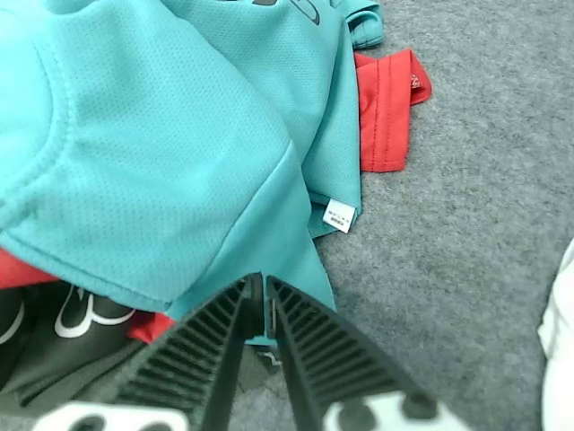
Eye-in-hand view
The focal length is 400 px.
The white care label at x=339, y=215 is how far from the camera? Answer in millimeters. Return JSON.
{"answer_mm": 193}
Grasp planning: width of the white care label at x=339, y=215? Answer in millimeters. Return JSON.
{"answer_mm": 13}
whats closer to the camera the crumpled teal shirt at x=161, y=136 or the red shirt at x=387, y=108
Return JSON.
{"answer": "crumpled teal shirt"}
